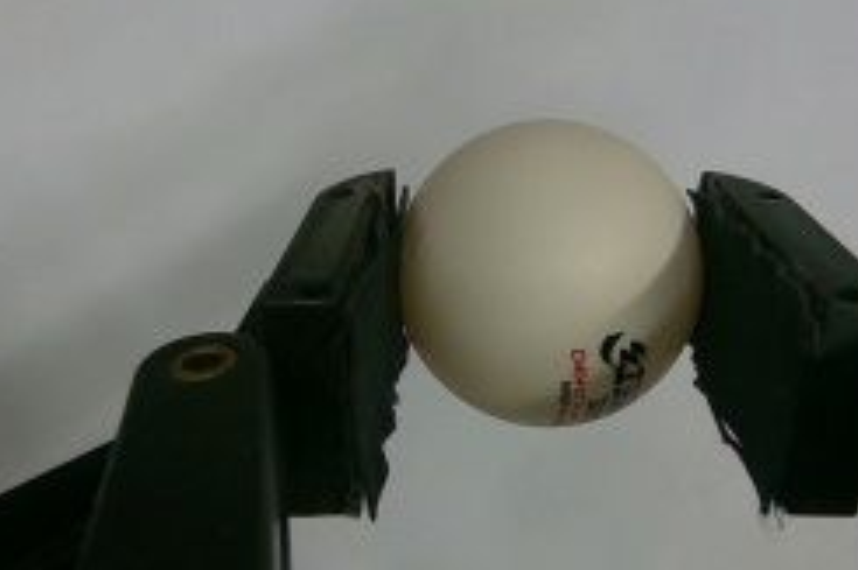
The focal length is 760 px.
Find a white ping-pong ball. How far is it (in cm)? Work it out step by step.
Location: (551, 271)
Edges: (400, 272), (702, 272)
Apparent size = 702 - 400 = 302 px
True size: about 3.7 cm
Distance = focal length * true size / apparent size = 760 * 3.7 / 302 = 9.3 cm
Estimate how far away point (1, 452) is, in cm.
20.8
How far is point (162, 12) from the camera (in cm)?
24.6
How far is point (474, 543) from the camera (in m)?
0.211
